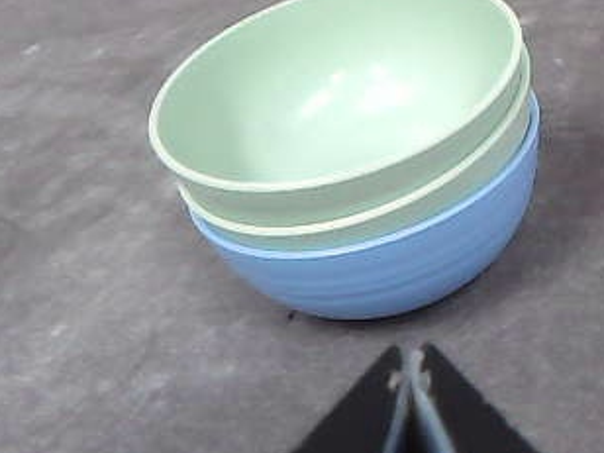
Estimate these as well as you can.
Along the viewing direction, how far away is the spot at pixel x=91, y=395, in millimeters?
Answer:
352mm
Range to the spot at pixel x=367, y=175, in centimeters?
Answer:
26.1cm
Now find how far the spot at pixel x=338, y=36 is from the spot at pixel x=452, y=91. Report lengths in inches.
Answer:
2.1in
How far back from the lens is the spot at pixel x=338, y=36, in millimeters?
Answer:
367mm
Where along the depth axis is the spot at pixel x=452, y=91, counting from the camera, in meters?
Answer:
0.354m
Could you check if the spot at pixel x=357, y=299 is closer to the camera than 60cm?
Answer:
Yes
